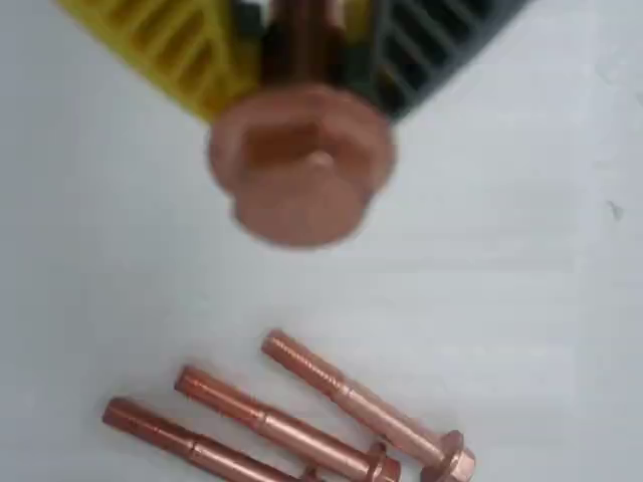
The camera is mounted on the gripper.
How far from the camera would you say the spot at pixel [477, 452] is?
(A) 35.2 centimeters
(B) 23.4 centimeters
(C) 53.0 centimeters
(B)
